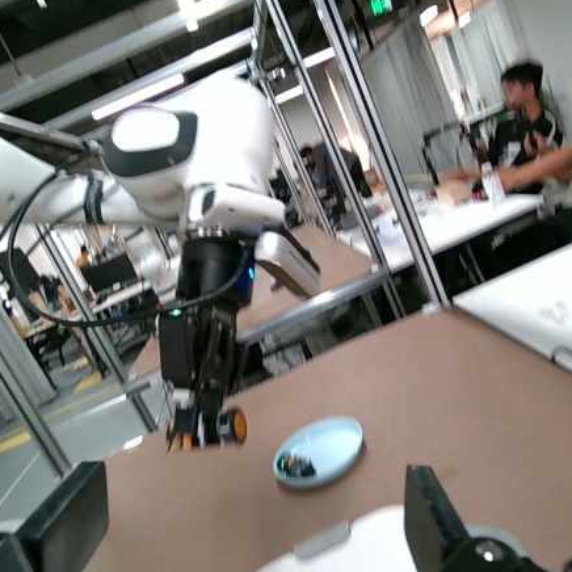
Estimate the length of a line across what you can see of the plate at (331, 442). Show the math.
Physical span ≈ 18.0 cm
Opposite edges: (275, 475), (362, 432)
Span in the image = sqrt((362 - 275)^2 + (475 - 432)^2) = 97 px
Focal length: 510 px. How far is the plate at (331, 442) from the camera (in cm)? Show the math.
Distance = focal length * physical span / span in the image = 510 * 18.0 / 97 = 94.6 cm
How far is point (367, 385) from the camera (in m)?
1.15
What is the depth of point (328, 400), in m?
1.16
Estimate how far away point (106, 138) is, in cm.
53.2
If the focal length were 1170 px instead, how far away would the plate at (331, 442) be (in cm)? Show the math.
Distance = focal length * physical span / span in the image = 1170 * 18.0 / 97 = 217.1 cm
